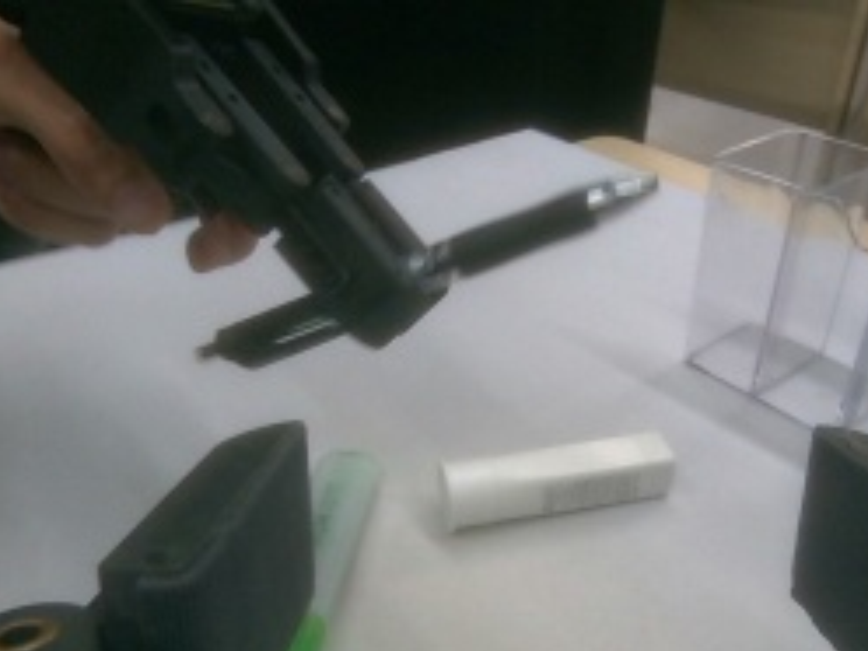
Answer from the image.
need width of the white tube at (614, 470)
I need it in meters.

To grasp the white tube at (614, 470), the gripper must open about 0.024 m.

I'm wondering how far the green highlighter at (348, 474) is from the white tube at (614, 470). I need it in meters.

The estimated distance from the green highlighter at (348, 474) to the white tube at (614, 470) is 0.101 m.

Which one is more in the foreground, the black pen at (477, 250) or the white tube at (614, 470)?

For the black pen at (477, 250) versus the white tube at (614, 470), closer to the camera is the black pen.

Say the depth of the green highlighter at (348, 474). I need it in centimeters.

Measured from the camera, the green highlighter at (348, 474) is 29.1 cm away.

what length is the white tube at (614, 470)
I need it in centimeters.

End to end, the white tube at (614, 470) spans about 8.8 cm.

